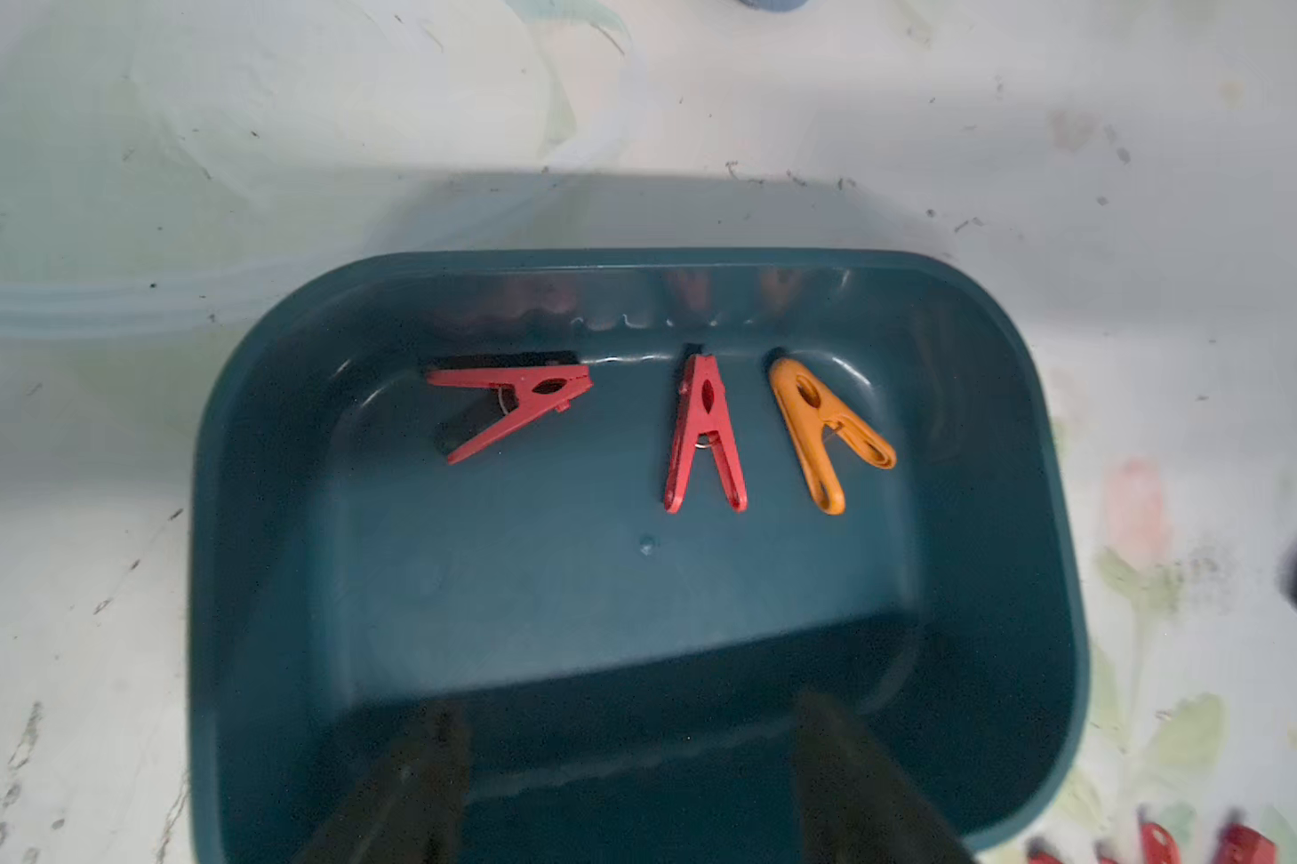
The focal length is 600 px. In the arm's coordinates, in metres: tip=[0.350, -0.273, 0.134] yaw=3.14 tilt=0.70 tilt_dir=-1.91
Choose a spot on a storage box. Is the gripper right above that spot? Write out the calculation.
Storage box: at (532, 609)
Spot straight below the gripper: (539, 586)
Offset right in the image ≈ -0.002 m
Offset up in the image ≈ -0.007 m
Image right, in the arm's axes = (cos(yaw), sin(yaw)) = (cos(3.14), sin(3.14)) = (-1.000, 0.002)
Image up, in the arm's axes = (-sin(yaw), cos(yaw)) = (-0.002, -1.000)
Move = offset right × image right + offset up × image up = -0.002 × (-1.000, 0.002) + (-0.007) × (-0.002, -1.000) = (0.002, 0.007) m
Goal = tip + move = (0.350, -0.273) + (0.002, 0.007) = (0.352, -0.266) m
Length of the move = √(0.002² + 0.007²) = 0.007 m
Lined up (within 0.02 m)? 0.007 < 0.02, so yes
